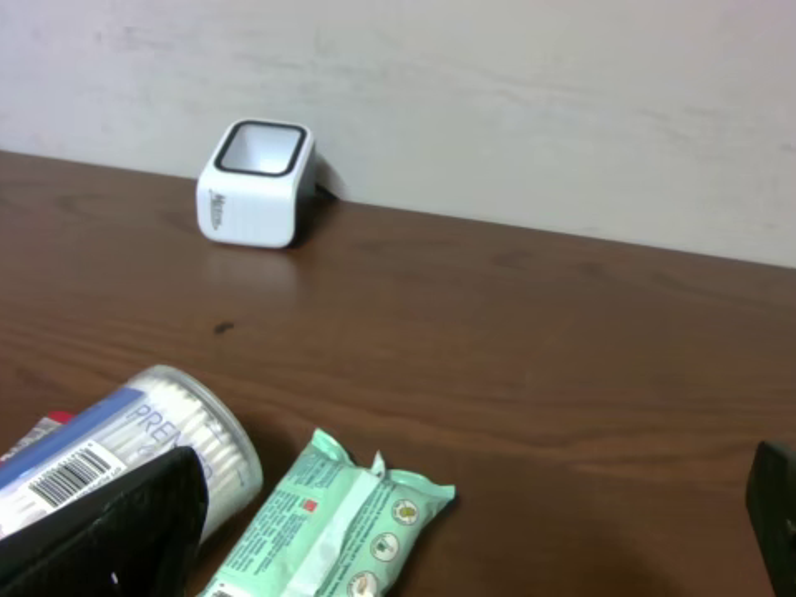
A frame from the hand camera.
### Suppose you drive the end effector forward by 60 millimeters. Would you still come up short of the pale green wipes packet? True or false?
true

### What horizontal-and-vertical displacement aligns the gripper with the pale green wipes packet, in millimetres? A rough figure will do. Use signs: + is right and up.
-55, -116

